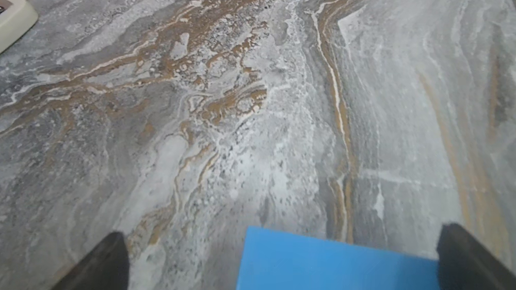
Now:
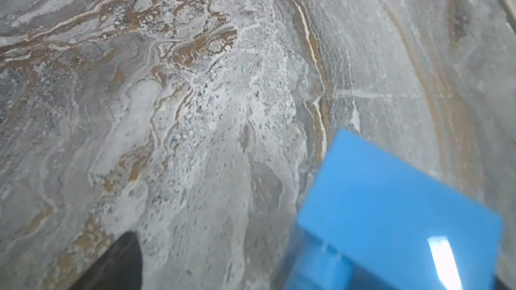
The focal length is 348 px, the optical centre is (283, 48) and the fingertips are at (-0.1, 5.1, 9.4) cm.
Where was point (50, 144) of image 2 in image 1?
[79, 194]
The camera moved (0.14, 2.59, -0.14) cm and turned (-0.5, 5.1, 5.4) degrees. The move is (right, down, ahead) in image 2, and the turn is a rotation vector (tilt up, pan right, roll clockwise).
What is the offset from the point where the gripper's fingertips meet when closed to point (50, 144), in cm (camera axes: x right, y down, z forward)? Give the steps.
Match in image 1: (79, 194)
Lens distortion: small
With the camera's turn undone = (79, 194) rotated by (0.5, -5.1, -5.4) degrees = (52, 220)
Parallax in y = 220 - 144 = 76 px
Pixels from centre = 220 - 48 = 172 px
Depth = (focal length · move down - pixels from centre · move ahead) / parallax = (348 · 2.59 - 172 · (-0.14)) / 76 = (901.32 - (-24.08)) / 76 = 925.4 / 76 = 12.2 cm
Right of the camera ≈ -8.2 cm
Down from the camera ≈ 3.1 cm
From the fingertips = (right, down, depth) - fingertips = (-8.2, 3.1, 12.2) - (-0.1, 5.1, 9.4) = (-8.1, -2.0, 2.8) cm
If I closed now, would that point be between the fingertips? no
